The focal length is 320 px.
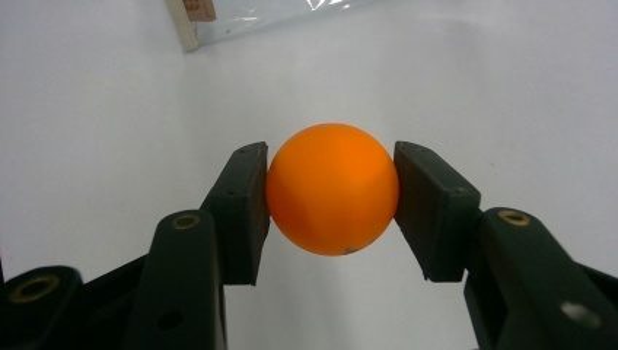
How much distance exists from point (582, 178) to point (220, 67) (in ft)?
0.883

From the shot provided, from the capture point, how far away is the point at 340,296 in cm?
21.5

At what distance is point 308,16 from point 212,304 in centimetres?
23.2

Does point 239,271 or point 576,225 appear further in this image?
point 576,225

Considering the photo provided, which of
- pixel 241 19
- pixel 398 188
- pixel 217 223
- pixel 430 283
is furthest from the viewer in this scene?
pixel 241 19

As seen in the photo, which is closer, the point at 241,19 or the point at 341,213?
the point at 341,213

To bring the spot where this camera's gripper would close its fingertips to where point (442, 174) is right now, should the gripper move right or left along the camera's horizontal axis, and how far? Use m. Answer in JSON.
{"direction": "right", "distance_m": 0.026}

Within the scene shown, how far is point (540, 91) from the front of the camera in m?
0.226

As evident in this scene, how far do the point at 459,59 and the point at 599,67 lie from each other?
0.325 feet

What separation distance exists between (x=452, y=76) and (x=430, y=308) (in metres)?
0.164

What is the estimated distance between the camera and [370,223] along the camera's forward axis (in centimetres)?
9.2

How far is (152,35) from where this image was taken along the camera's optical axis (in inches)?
9.36

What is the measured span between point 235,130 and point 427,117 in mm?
138

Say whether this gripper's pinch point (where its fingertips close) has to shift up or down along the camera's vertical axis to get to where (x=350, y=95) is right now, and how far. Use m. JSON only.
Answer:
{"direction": "up", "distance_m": 0.064}

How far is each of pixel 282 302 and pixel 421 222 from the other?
0.515 ft

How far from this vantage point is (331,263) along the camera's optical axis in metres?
0.217

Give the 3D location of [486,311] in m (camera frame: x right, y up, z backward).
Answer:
(0.038, -0.029, -0.067)

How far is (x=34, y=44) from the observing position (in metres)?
0.239

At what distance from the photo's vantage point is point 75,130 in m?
0.231

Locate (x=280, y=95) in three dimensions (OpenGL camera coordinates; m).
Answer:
(-0.020, 0.058, -0.231)

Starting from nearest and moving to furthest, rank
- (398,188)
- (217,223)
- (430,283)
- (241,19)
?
(217,223)
(398,188)
(430,283)
(241,19)

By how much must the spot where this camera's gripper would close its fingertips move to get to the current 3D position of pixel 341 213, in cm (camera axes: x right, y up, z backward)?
(0.1, -0.4, 2.3)

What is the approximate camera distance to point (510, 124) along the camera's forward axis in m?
0.225

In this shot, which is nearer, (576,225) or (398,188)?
(398,188)

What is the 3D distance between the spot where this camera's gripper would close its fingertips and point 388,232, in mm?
121

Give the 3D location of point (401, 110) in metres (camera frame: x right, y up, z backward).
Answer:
(0.067, 0.046, -0.228)

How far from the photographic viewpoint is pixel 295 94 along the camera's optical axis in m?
0.231
